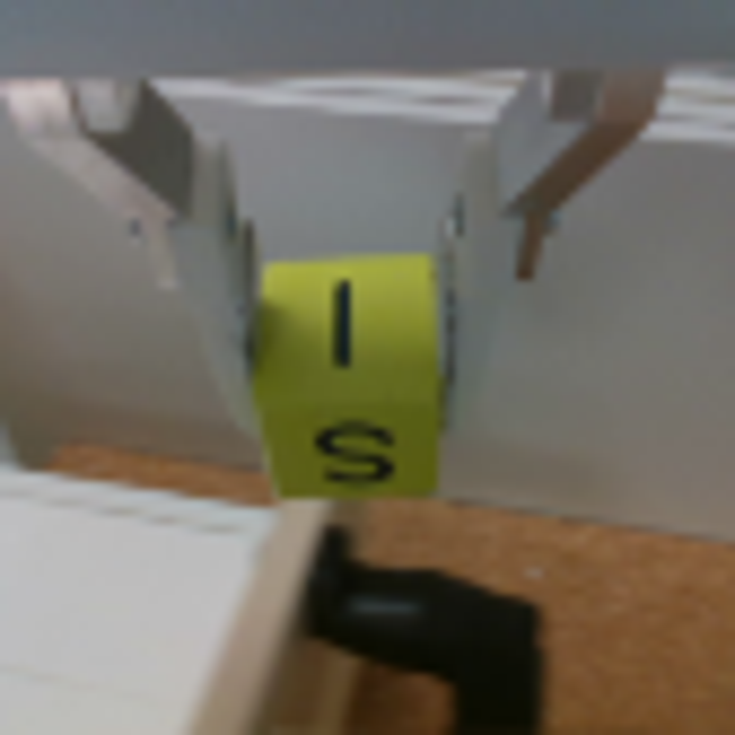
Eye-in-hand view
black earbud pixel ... not visible
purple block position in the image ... not in view
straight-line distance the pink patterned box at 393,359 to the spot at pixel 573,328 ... not in this picture
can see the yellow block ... yes
